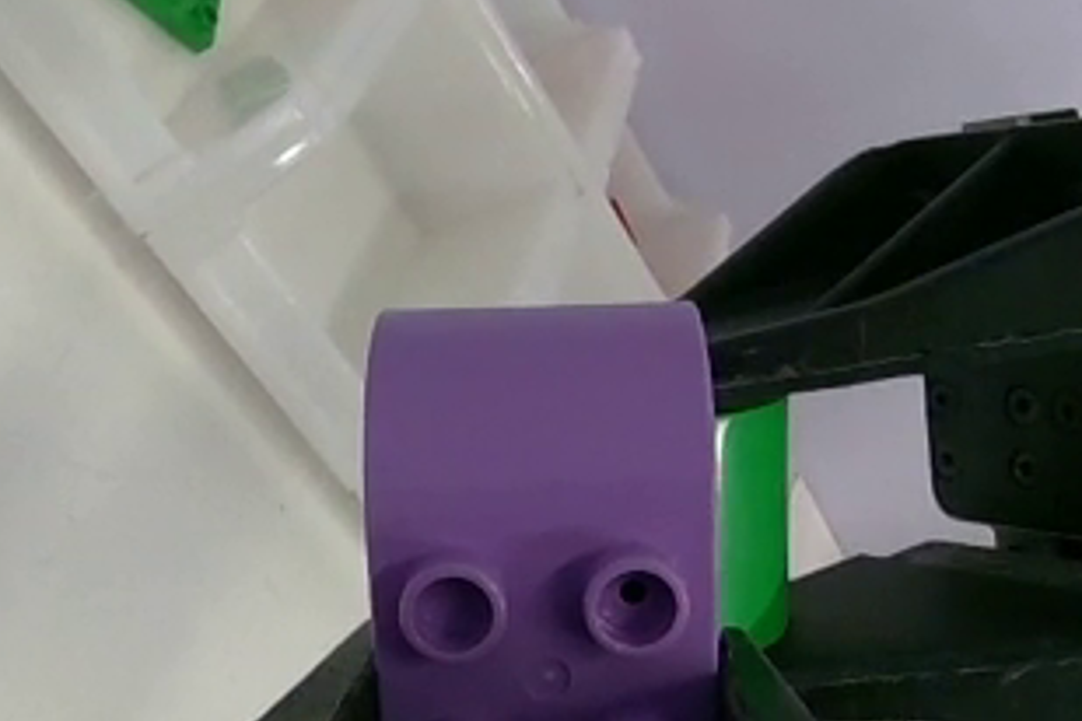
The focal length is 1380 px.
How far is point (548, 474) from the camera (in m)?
0.122
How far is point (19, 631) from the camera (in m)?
0.402
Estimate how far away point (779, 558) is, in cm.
18.2
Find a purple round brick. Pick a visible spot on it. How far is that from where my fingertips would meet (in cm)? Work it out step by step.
Where the fingertips would meet: at (557, 647), depth ≈ 14.9 cm
Purple round brick: at (541, 439), depth ≈ 12.3 cm
Forward = object depth − fingertip depth = 12.3 − 14.9 = -2.6 cm
Right of the fingertips ≈ 0.0 cm
Down from the fingertips ≈ -2.2 cm
Total distance = √(forward² + right² + down²) = √((-2.6)² + 0.0² + (-2.2)²) = 3.4 cm
